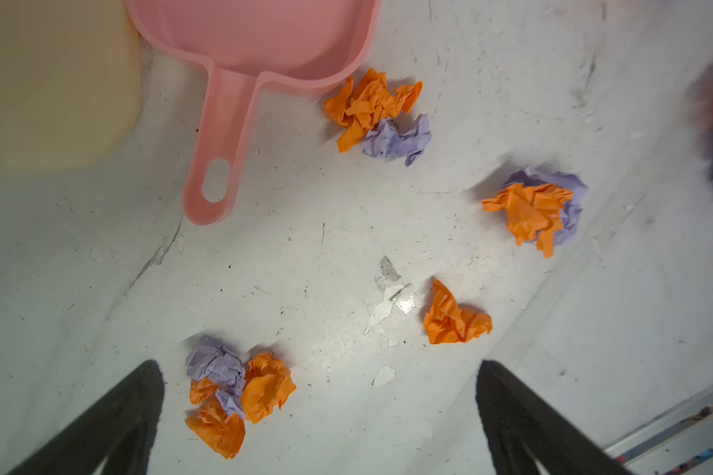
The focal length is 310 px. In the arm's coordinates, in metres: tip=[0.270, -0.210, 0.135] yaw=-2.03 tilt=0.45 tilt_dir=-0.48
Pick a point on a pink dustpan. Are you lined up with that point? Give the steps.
Pink dustpan: at (255, 1)
Going straight down, the gripper lands at: (318, 279)
Offset right in the image ≈ -0.039 m
Offset up in the image ≈ 0.168 m
Image right, in the arm's axes = (cos(yaw), sin(yaw)) = (cos(-2.03), sin(-2.03)) = (-0.443, -0.896)
Image up, in the arm's axes = (-sin(yaw), cos(yaw)) = (0.896, -0.443)
Move = offset right × image right + offset up × image up = -0.039 × (-0.443, -0.896) + 0.168 × (0.896, -0.443) = (0.168, -0.039) m
Target = tip + move = (0.270, -0.210) + (0.168, -0.039) = (0.438, -0.249) m
Distance to move = √(0.168² + (-0.039)²) = 0.172 m
Lined up (within 0.02 m)? 0.172 ≥ 0.02, so no
